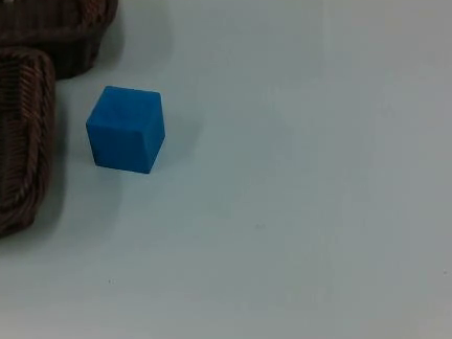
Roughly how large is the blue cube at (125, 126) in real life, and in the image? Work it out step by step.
Real size ~ 6.7 cm
Endpoints: (120, 168), (131, 89)
Size in the image = sqrt((131 - 120)**2 + (168 - 89)**2) = 80 px
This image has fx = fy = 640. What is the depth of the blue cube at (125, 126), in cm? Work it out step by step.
Distance = focal length * real size / size in the image = 640 * 6.7 / 80 = 53.6 cm
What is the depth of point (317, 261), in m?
0.47
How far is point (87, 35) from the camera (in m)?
0.56
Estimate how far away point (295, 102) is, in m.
0.58
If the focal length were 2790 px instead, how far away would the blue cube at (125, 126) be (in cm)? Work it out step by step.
Distance = focal length * real size / size in the image = 2790 * 6.7 / 80 = 233.7 cm
